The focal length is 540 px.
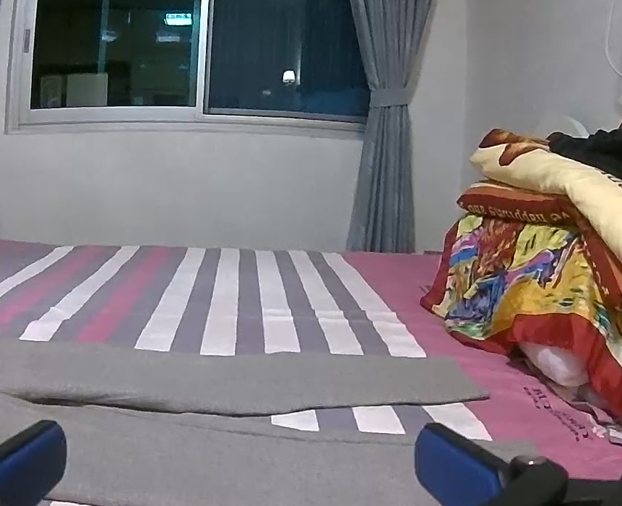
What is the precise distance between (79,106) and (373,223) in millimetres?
1308

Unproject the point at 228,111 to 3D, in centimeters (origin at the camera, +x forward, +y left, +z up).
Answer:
(213.0, 32.8, 58.5)

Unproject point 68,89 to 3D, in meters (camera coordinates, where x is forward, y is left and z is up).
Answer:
(1.984, 0.983, 0.699)

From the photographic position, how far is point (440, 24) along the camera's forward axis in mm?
2114

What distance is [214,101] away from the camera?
83.20 inches

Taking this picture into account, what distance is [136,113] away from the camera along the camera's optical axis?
6.699ft

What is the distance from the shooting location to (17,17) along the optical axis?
183.4cm

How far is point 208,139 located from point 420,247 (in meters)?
1.00

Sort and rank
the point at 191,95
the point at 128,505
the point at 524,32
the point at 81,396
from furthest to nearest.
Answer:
1. the point at 191,95
2. the point at 524,32
3. the point at 81,396
4. the point at 128,505

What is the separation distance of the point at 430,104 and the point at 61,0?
5.305ft

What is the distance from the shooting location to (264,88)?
84.23 inches

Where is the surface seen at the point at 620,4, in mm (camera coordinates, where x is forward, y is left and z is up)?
(1245, -920, 734)

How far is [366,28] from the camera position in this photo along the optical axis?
6.646ft

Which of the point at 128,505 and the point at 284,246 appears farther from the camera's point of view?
the point at 284,246

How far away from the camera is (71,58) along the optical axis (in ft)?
6.45

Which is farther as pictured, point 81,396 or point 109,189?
point 109,189

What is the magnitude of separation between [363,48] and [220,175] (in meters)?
0.79

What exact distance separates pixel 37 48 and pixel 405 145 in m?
1.58

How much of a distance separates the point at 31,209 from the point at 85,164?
0.967 feet

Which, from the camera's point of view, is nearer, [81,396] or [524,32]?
[81,396]

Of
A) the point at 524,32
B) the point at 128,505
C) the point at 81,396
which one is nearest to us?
the point at 128,505

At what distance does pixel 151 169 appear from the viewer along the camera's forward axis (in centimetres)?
206.2

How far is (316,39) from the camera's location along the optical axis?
83.78 inches
